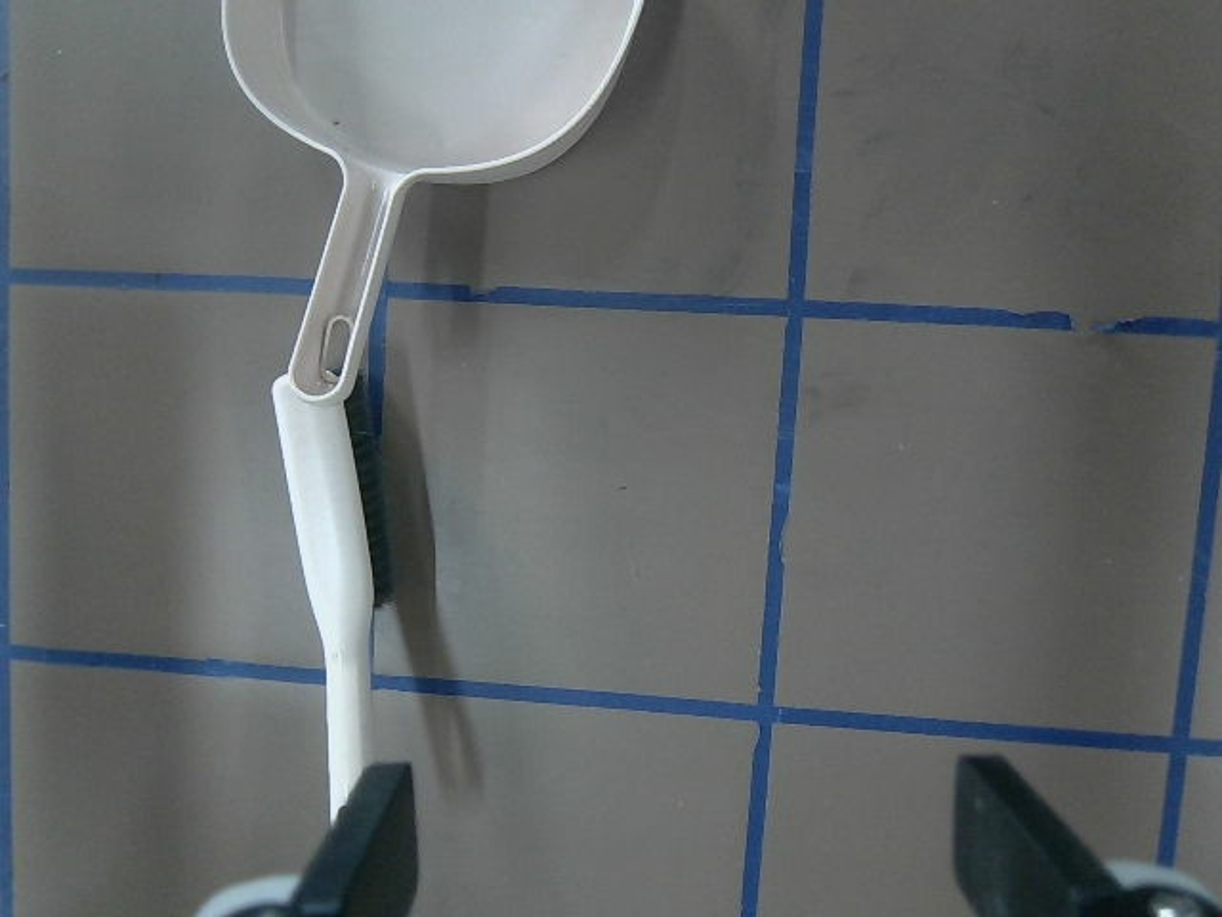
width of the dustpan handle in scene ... 3.2 cm
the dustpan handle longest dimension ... 12.4 cm
